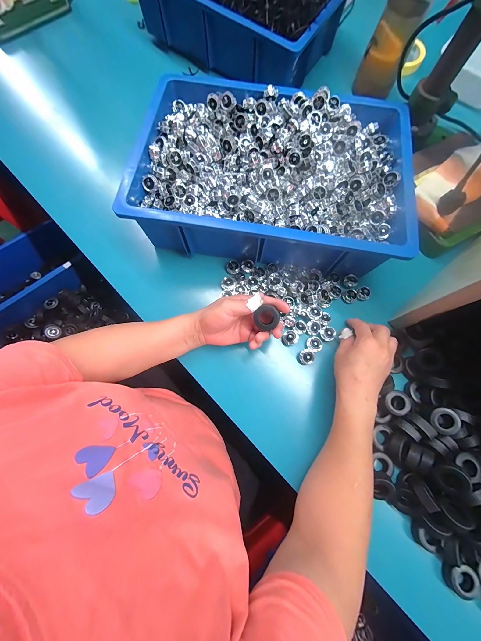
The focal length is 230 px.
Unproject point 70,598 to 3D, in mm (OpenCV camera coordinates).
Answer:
(-99, 162, 133)

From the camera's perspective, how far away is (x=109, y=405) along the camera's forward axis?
258 millimetres

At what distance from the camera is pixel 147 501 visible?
20.1 cm

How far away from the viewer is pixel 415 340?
406 millimetres

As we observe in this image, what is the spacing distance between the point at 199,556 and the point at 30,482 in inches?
5.90

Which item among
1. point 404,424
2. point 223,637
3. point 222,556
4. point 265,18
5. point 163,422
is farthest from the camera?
point 265,18

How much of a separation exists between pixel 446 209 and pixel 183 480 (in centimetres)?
58.8

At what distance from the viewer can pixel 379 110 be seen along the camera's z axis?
0.435 meters

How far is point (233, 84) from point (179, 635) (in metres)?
0.698

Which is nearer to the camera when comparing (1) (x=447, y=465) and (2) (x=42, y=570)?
(2) (x=42, y=570)

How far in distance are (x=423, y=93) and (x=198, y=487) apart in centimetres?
75.2

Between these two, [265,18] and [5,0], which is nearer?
[265,18]

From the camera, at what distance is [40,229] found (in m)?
1.013

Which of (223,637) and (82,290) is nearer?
(223,637)

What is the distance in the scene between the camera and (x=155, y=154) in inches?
15.03

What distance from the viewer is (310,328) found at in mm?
396

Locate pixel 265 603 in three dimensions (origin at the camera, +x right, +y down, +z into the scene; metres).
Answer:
(0.023, 0.260, 0.211)

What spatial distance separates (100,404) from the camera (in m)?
0.255

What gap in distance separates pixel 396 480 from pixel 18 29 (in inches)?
54.49

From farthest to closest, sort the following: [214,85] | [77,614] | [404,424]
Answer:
[214,85] → [404,424] → [77,614]

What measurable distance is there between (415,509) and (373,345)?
0.242 meters

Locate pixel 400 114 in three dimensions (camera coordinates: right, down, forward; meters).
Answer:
(0.293, -0.376, 0.419)

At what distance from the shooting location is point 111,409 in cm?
25.5
